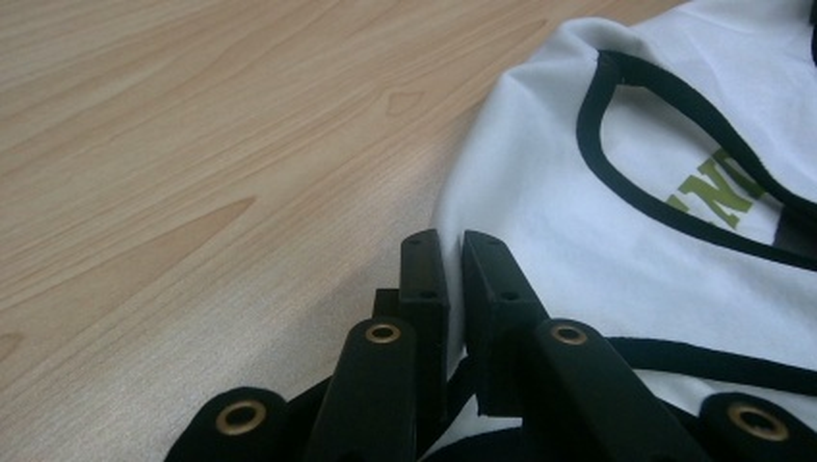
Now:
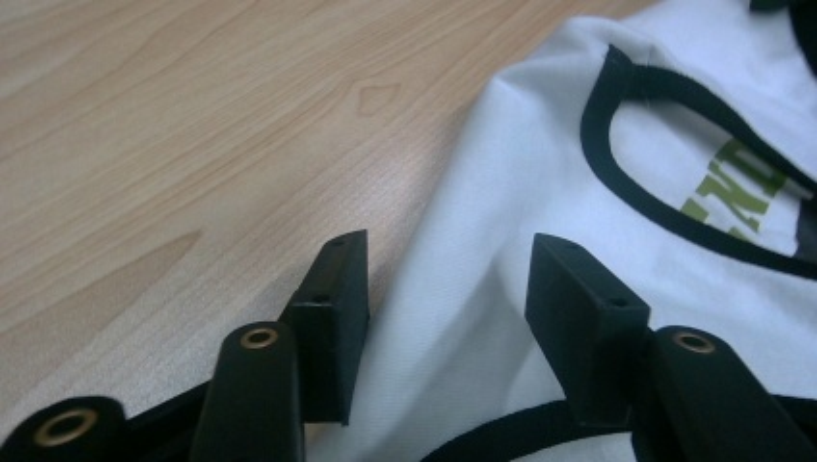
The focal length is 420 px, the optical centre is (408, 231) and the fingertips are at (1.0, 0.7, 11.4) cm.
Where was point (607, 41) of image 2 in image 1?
[599, 39]
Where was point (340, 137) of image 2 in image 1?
[370, 131]
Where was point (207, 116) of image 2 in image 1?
[265, 111]
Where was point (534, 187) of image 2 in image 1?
[532, 176]
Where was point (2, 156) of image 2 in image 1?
[115, 135]
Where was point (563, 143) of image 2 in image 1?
[560, 138]
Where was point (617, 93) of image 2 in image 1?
[609, 88]
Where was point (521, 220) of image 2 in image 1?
[519, 204]
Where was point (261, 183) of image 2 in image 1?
[304, 164]
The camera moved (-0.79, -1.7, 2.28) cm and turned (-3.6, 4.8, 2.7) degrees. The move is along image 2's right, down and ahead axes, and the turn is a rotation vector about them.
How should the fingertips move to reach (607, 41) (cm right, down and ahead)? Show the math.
Same point in image 1: (599, 39)
Lens distortion: small
With the camera's turn undone = (599, 39) rotated by (3.6, -4.8, -2.7) degrees = (554, 5)
Shift in x = 554 - 607 = -53 px
Pixels from centre = 554 - 408 = 146 px
Depth = (focal length · move right - pixels from centre · move ahead) / shift = (420 · (-0.79) - 146 · 2.28) / (-53) = (-331.8 - 332.88) / (-53) = -664.68 / (-53) = 12.5 cm
Right of the camera = (x - centre x) · depth / focal length = (607 - 408) · 12.5 / 420 = 5.9 cm
Down from the camera = (y - centre y) · depth / focal length = (41 - 231) · 12.5 / 420 = -5.7 cm
From the fingertips = (right, down, depth) - fingertips = (5.9, -5.7, 12.5) - (1.0, 0.7, 11.4) = (4.9, -6.4, 1.1) cm
Would closing now pinch that exact spot? no
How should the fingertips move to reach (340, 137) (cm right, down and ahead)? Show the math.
Same point in image 1: (370, 131)
Lens distortion: small
With the camera's turn undone = (370, 131) rotated by (3.6, -4.8, -2.7) degrees = (328, 104)
Shift in y = 104 - 137 = -33 px
Pixels from centre = 104 - 231 = -127 px
Depth = (focal length · move down - pixels from centre · move ahead) / shift = (420 · (-1.7) - (-127) · 2.28) / (-33) = (-714 - (-289.56)) / (-33) = -424.44 / (-33) = 12.9 cm
Right of the camera = (x - centre x) · depth / focal length = (340 - 408) · 12.9 / 420 = -2.1 cm
Down from the camera = (y - centre y) · depth / focal length = (137 - 231) · 12.9 / 420 = -2.9 cm
From the fingertips = (right, down, depth) - fingertips = (-2.1, -2.9, 12.9) - (1.0, 0.7, 11.4) = (-3.1, -3.6, 1.5) cm
Would closing now pinch that exact spot? no
